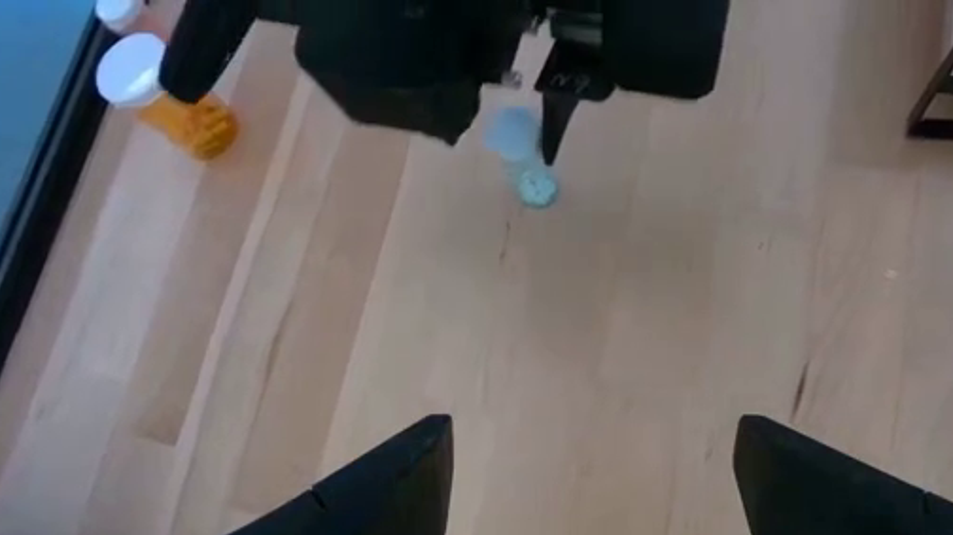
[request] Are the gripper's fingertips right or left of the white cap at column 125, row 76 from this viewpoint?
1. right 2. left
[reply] 1
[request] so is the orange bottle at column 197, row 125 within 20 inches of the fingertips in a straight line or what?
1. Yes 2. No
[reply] 1
